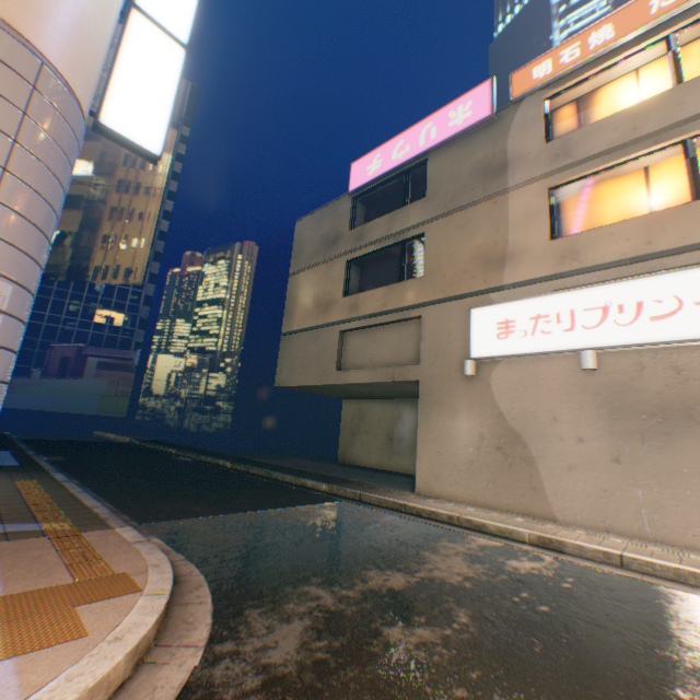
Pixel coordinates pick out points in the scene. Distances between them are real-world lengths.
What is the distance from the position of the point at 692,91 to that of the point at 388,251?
28.0 feet

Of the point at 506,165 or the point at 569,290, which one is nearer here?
the point at 569,290

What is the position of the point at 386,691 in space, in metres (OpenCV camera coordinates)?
(0.25, 2.38, 2.44)

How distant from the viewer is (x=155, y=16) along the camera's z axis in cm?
871

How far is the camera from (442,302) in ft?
35.6

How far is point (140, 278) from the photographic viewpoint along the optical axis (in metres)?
25.2

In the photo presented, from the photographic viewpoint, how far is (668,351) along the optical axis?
700 centimetres

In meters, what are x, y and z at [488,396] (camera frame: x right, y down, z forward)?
(3.65, 1.23, 9.24)

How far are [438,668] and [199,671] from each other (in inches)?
70.2

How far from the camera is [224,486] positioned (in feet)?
32.0

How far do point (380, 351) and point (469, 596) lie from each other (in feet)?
29.2

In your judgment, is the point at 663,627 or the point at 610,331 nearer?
the point at 663,627

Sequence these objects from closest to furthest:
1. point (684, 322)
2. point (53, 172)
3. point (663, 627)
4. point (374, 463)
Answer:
point (53, 172) → point (663, 627) → point (684, 322) → point (374, 463)

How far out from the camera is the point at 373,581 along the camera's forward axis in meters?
4.25

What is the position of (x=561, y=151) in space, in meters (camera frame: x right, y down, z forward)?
(5.67, -5.32, 9.38)

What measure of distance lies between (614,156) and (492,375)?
6014 mm

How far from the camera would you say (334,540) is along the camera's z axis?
570 cm

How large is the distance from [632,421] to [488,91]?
418 inches

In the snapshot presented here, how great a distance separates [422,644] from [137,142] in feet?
34.5

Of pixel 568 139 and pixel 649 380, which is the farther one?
pixel 568 139

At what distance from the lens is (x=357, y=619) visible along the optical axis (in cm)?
335

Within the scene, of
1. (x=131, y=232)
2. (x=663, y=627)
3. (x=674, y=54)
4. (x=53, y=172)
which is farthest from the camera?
(x=131, y=232)

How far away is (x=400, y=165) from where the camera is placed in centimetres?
1316
